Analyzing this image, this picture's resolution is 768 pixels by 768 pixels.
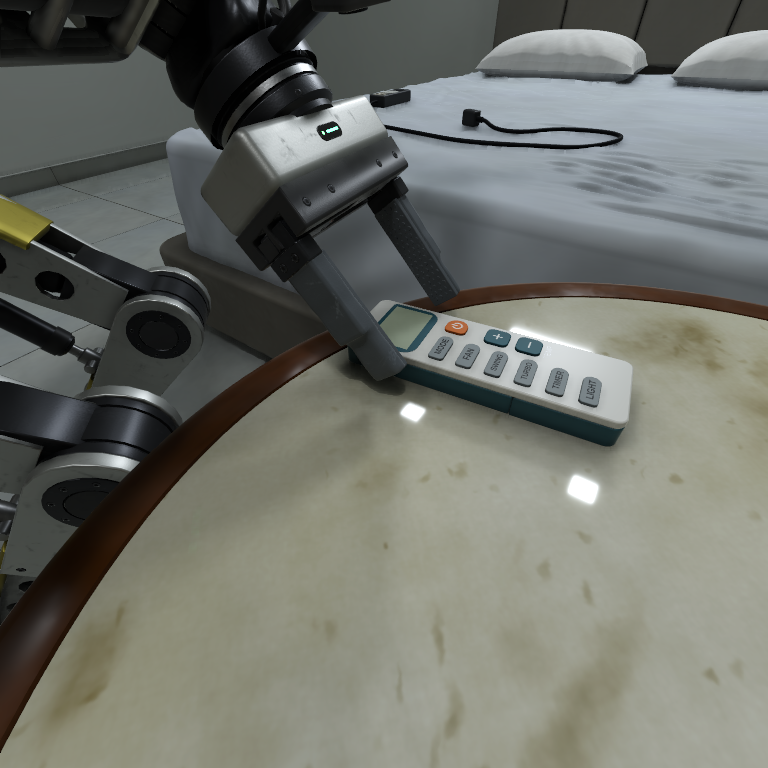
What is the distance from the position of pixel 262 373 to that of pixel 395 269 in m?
0.447

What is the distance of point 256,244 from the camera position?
202mm

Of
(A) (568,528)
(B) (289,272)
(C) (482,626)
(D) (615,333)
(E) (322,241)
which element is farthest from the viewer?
(E) (322,241)

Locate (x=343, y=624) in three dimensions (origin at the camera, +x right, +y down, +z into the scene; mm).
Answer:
(-15, 90, 150)

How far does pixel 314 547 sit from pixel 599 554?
0.121m

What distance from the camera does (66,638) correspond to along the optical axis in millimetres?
148

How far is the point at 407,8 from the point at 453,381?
2885 millimetres

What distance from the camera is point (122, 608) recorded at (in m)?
0.155

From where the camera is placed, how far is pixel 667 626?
0.487ft

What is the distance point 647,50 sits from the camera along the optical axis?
172.7 cm

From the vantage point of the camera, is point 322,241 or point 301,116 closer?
point 301,116

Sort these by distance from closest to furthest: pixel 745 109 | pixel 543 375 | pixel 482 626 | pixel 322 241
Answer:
pixel 482 626 → pixel 543 375 → pixel 322 241 → pixel 745 109

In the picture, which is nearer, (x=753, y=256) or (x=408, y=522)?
(x=408, y=522)

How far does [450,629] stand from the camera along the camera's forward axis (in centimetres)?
14.9

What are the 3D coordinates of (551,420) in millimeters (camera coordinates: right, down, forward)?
(91, 20, 216)

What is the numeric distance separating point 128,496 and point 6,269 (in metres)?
0.405

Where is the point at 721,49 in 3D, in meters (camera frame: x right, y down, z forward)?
(1.121, -1.111, 1.326)

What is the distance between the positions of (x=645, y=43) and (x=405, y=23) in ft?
4.210

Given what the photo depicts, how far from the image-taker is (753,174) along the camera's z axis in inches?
24.28

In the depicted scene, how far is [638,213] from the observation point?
20.20 inches

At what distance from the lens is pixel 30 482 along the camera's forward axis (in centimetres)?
29.1

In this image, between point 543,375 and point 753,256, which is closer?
point 543,375

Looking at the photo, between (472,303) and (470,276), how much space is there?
11.88 inches
